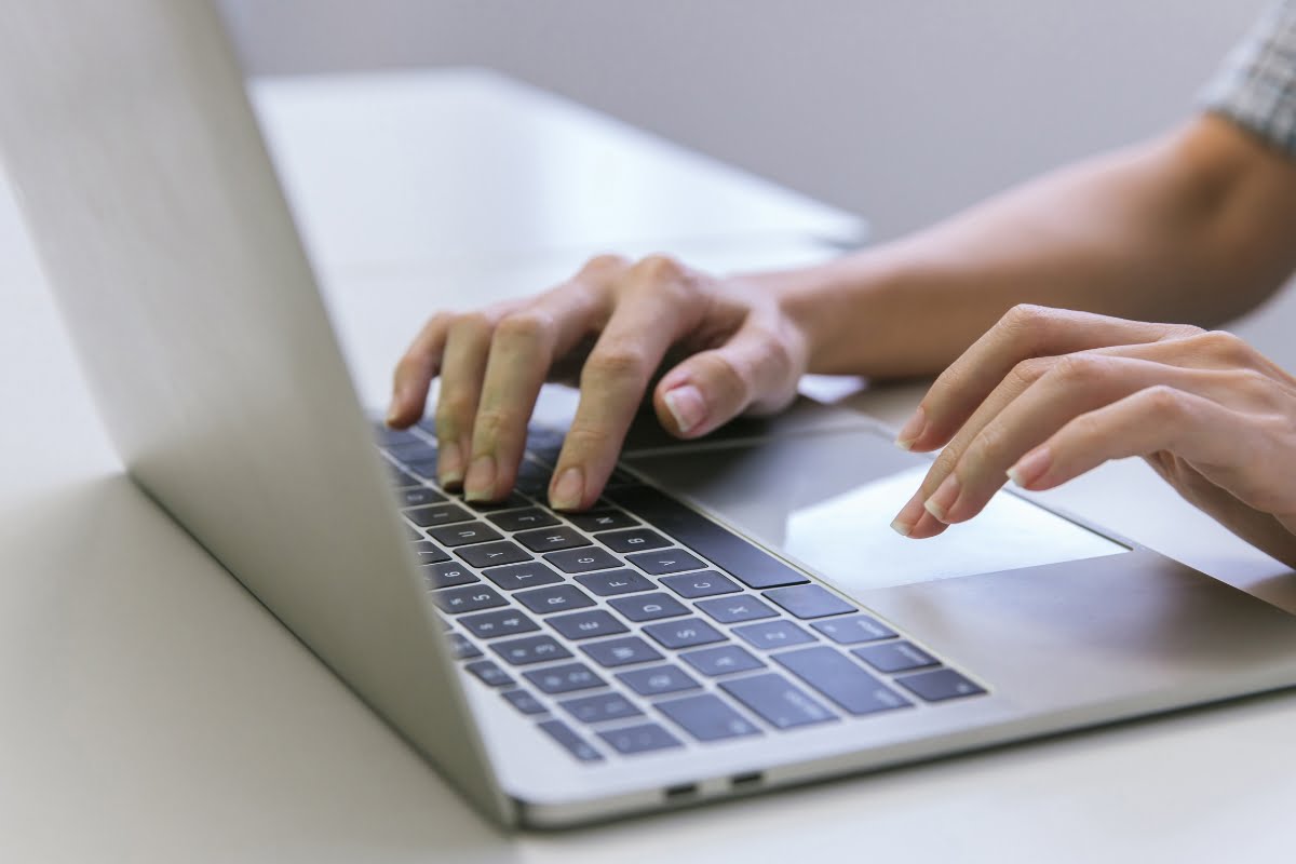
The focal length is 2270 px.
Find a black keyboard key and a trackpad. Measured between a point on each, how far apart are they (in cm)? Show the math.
Black keyboard key: pixel (706, 538), depth ≈ 66.2 cm
Trackpad: pixel (860, 512), depth ≈ 69.1 cm
Difference in the image plane ≈ 4.8 cm
Depth difference = 69.1 − 66.2 = 2.9 cm
Straight-line distance = √(difference in the image plane² + depth difference²) = √(4.8² + 2.9²) = 5.6 cm
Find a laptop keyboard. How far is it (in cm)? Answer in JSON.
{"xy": [643, 615], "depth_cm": 60.0}
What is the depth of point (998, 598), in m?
0.62
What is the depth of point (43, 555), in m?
0.66
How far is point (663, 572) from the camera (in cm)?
63.2
